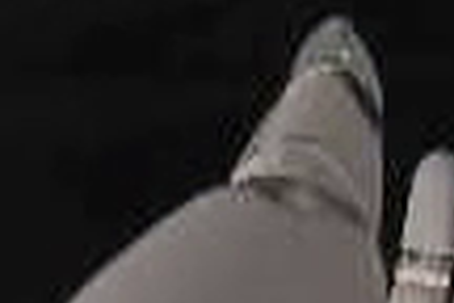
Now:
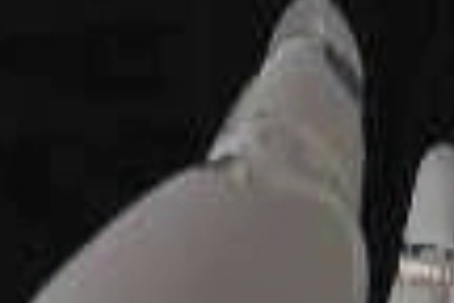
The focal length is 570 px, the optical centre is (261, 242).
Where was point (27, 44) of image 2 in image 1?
[84, 49]
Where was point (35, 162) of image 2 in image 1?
[110, 165]
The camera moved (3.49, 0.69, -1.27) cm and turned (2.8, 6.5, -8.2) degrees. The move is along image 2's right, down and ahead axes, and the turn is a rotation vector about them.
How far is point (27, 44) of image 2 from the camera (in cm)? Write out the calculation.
In image 1: (84, 49)
Lens distortion: too large to triangulate
Depth ~ 89.8 cm
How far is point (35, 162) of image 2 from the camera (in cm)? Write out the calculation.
In image 1: (110, 165)
Lens distortion: too large to triangulate
Depth ~ 80.4 cm
